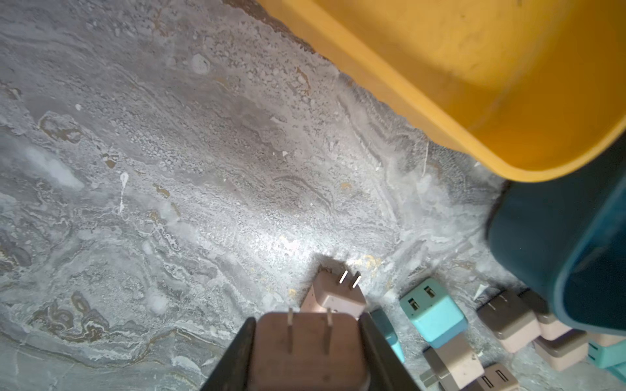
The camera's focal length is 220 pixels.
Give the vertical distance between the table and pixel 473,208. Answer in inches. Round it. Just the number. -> 0
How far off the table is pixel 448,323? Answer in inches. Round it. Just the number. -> 1
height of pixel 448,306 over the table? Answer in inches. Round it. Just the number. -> 1
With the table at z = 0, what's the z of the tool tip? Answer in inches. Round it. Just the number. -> 3
